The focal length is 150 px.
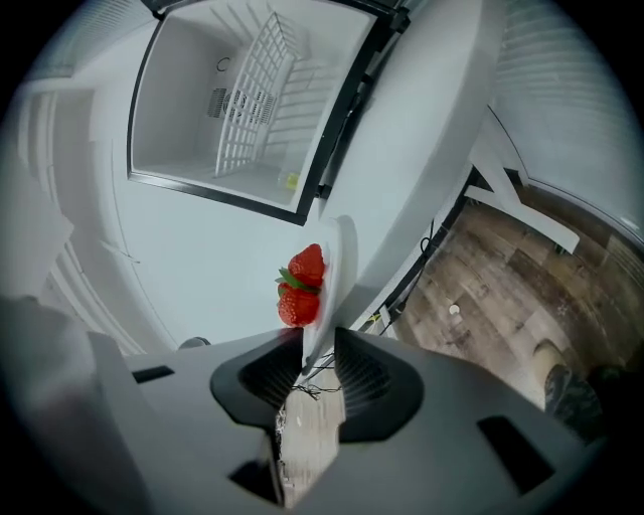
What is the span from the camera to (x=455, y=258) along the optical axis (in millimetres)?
641

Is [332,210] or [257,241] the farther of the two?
[257,241]

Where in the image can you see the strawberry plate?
(336,267)

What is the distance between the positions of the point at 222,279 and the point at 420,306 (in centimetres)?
121.3

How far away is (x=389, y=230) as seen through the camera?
68 mm

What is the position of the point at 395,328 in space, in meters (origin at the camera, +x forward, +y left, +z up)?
(0.867, -0.471, -0.470)

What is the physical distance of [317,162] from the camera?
0.214 m

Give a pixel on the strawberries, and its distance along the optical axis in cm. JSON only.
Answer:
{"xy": [303, 286], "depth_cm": 12.6}

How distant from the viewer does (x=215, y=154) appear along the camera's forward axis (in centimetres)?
34.8

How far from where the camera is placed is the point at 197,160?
1.015 ft

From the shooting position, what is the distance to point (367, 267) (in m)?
0.079

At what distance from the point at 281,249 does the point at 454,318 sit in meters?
0.917

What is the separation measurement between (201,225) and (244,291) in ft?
1.582

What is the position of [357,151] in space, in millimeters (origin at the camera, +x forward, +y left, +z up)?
(155, -41, 121)

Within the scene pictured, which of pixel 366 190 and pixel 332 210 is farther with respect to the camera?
pixel 332 210

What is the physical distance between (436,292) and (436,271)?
0.393ft

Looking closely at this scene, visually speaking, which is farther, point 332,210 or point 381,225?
point 332,210

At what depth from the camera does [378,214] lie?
99 millimetres

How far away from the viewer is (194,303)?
1019mm
